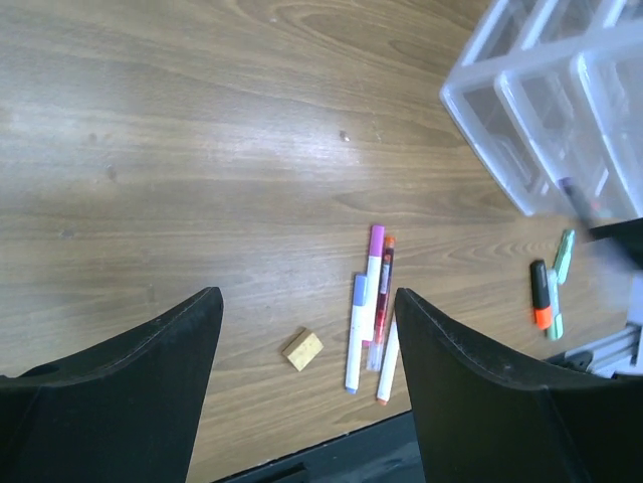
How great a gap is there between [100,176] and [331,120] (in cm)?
19.0

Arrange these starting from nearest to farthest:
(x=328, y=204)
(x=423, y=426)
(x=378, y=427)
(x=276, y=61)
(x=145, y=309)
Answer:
(x=423, y=426)
(x=145, y=309)
(x=276, y=61)
(x=328, y=204)
(x=378, y=427)

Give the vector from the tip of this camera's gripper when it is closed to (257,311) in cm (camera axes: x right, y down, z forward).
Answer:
(-5.1, 3.7, 18.9)

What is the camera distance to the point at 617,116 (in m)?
0.324

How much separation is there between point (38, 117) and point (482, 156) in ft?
1.397

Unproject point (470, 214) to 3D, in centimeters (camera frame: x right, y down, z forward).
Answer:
(17.7, -3.8, 47.4)

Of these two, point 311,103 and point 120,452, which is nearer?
point 120,452

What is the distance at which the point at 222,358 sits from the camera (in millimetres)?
326

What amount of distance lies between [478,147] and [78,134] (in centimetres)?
39.6

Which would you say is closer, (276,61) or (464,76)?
(276,61)

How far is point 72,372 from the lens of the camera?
0.071m

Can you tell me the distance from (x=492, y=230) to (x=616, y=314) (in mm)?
474

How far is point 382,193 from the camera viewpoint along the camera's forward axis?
39.3cm

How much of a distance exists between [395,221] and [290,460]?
0.258m

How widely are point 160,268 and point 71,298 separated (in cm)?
5.9

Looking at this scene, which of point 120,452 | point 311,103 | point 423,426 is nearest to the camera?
point 120,452

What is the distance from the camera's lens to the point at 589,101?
31.8cm

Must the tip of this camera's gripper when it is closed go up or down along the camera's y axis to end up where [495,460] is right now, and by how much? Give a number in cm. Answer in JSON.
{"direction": "down", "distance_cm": 1.8}

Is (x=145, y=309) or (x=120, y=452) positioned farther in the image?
(x=145, y=309)

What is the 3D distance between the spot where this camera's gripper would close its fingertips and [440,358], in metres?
0.065

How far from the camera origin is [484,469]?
71 millimetres

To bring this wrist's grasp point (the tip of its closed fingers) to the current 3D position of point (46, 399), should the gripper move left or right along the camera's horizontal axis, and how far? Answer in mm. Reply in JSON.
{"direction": "left", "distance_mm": 34}

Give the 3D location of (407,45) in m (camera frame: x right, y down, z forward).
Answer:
(0.082, -0.196, 0.383)

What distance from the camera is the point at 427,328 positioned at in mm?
105

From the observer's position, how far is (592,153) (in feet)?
1.210

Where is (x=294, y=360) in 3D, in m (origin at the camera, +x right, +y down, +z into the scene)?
(-0.026, 0.102, 0.351)

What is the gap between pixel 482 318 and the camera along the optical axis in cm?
52.1
